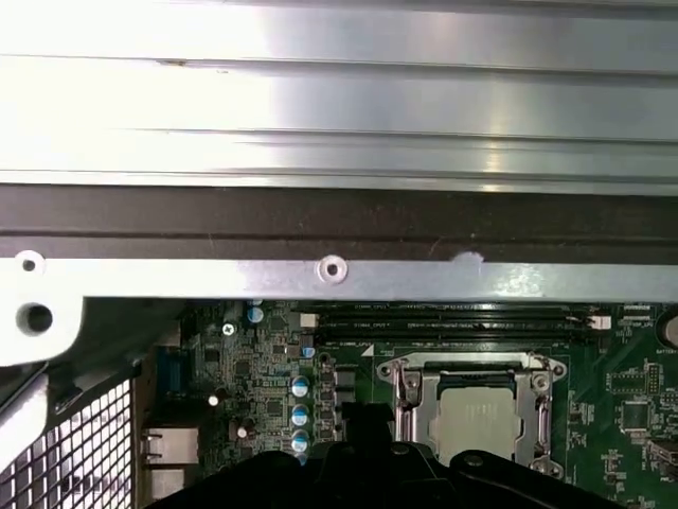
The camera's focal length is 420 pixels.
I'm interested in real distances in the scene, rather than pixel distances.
need distance the spot at pixel 291,99 to the spot at pixel 498,23
12.7 centimetres
Does the spot at pixel 493,84 lie beyond 10 centimetres of the camera?
Yes
Is it the spot at pixel 291,99 or the spot at pixel 10,269 that's farther from the camera?
The spot at pixel 291,99
Please tell me the depth of the spot at pixel 504,294 as seen from the camera.
7.2 centimetres
